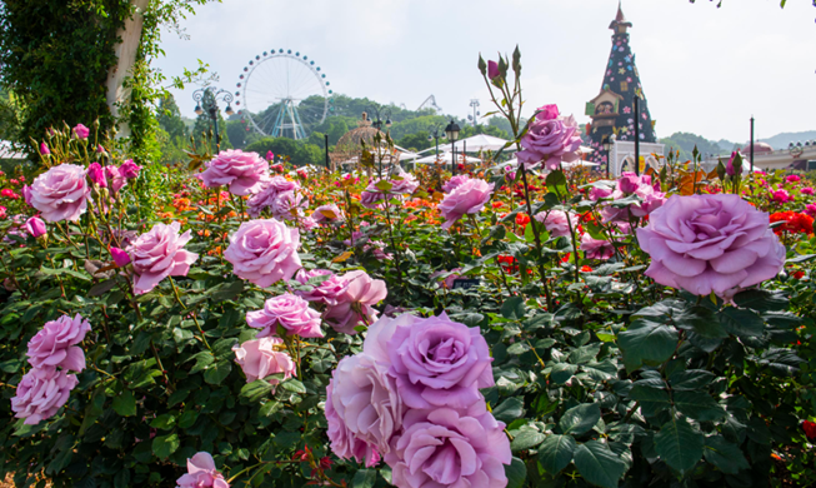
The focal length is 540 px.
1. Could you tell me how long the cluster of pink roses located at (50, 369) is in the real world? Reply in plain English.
I make the cluster of pink roses located at (50, 369) about 150 millimetres.
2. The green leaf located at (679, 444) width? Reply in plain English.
Approximately 40 millimetres.
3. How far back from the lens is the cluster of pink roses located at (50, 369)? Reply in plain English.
It's about 678 millimetres away.
